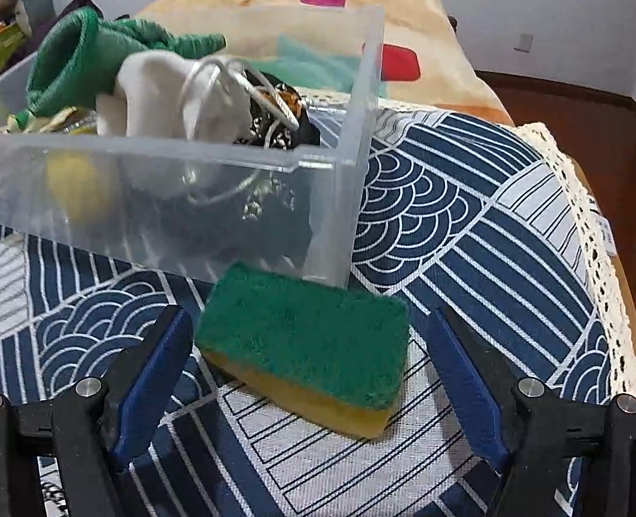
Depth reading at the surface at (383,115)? 22.3 cm
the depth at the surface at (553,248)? 14.2 cm
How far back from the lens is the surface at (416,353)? 13.0 cm
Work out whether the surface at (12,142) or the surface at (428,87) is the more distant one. The surface at (428,87)
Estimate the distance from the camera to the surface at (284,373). 9.8 cm
